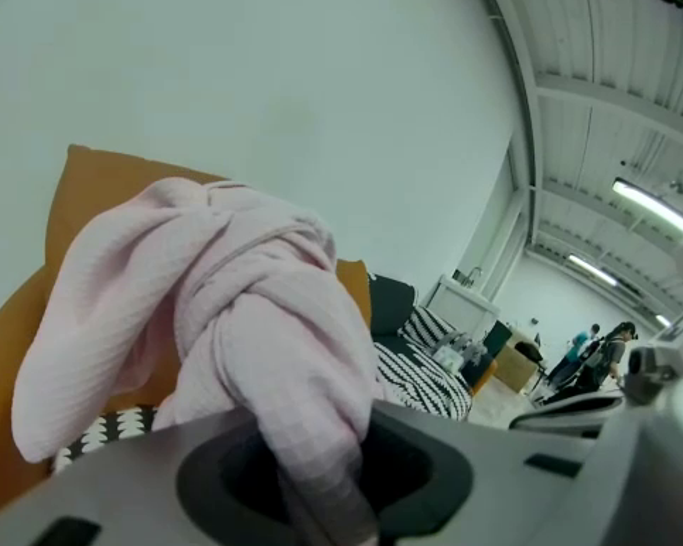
- In terms of distance to the camera, which is greater: pixel 161,140 or pixel 437,292?
- Pixel 437,292 is the more distant one.
- Distance of pixel 306,169 relative to pixel 157,159?
- Best guess: 39.0 centimetres.
- Give the depth of pixel 157,159 relative to the camera.
- About 35.4 centimetres from the camera.
- Calculate the distance from pixel 437,201 to pixel 161,140.
- Close to 117.4 centimetres.
- i need the depth for pixel 437,201
- Maybe 109.3 centimetres.
- Which of these two is further from the camera: pixel 164,171, pixel 441,118?
- That's pixel 441,118.
- Give me the range from the camera to pixel 306,169.
- Close to 60.2 centimetres.
- What distance is there between pixel 441,118 and pixel 437,292?
- About 111.1 centimetres.
